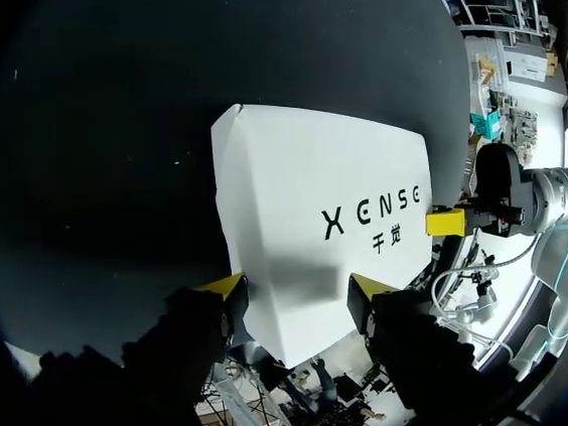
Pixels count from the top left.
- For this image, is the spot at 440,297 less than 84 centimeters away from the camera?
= nope
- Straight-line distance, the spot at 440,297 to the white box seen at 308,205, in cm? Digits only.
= 158.3
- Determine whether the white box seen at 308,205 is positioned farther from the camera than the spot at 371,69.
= nope
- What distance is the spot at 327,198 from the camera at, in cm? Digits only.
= 12.4
